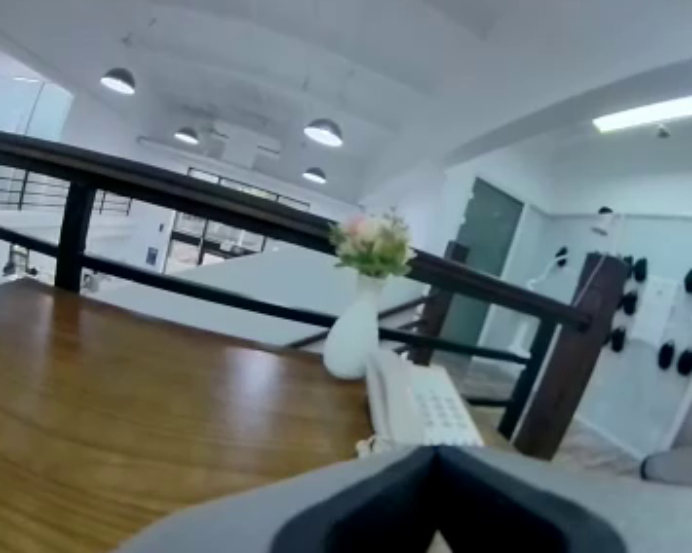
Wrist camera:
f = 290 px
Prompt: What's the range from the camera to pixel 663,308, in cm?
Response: 196.5

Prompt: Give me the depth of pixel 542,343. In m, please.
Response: 0.936

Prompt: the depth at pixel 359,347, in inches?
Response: 24.5

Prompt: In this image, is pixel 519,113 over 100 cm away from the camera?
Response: Yes.

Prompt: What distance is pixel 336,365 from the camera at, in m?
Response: 0.643

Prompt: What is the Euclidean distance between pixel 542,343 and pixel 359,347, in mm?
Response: 789

